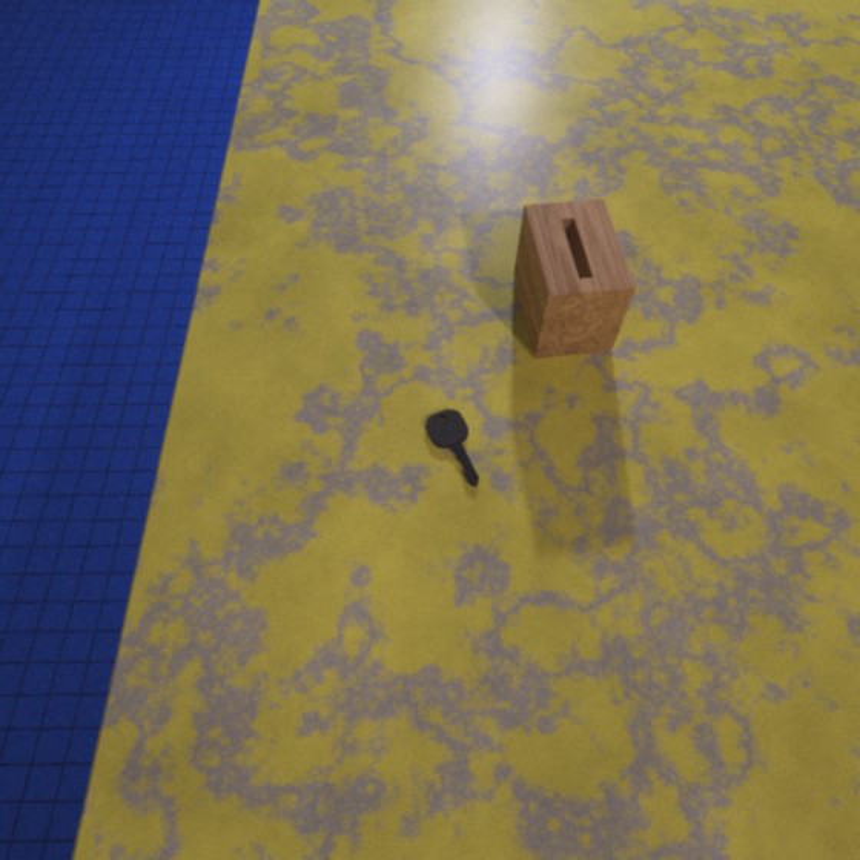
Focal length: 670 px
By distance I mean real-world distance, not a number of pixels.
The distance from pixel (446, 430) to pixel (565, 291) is 3.8 inches.
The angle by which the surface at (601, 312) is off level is 90°.
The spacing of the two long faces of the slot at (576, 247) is 0.3 inches.
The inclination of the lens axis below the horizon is 60°.
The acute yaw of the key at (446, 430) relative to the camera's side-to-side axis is 67°.
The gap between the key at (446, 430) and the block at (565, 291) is 2.3 inches.
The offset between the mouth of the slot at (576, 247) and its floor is 0.5 inches.
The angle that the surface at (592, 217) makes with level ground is 0°.
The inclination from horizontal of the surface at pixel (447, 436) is 2°.
